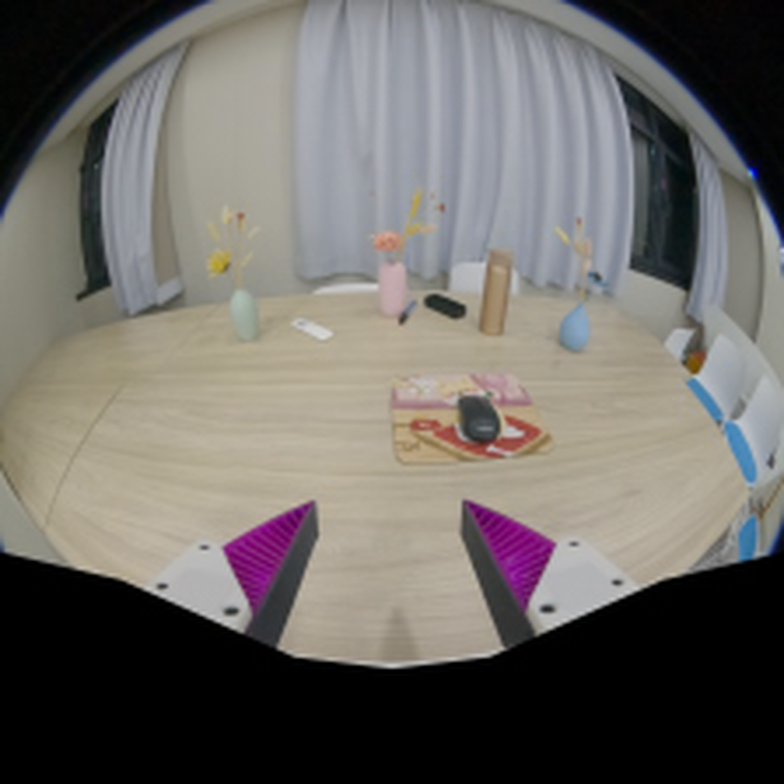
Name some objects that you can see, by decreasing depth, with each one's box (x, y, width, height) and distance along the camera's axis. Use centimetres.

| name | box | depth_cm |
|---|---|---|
| white chair | [448, 262, 74, 32] | 125.7 |
| pink vase | [378, 259, 28, 56] | 71.8 |
| artificial flower | [374, 231, 28, 21] | 65.2 |
| blue vase | [560, 301, 32, 53] | 64.5 |
| light green vase | [231, 287, 28, 56] | 63.7 |
| brown cylindrical bottle | [480, 248, 34, 88] | 62.5 |
| artificial flower | [206, 248, 25, 28] | 56.7 |
| colorful mouse pad | [392, 374, 161, 92] | 47.5 |
| black computer mouse | [458, 396, 42, 48] | 45.2 |

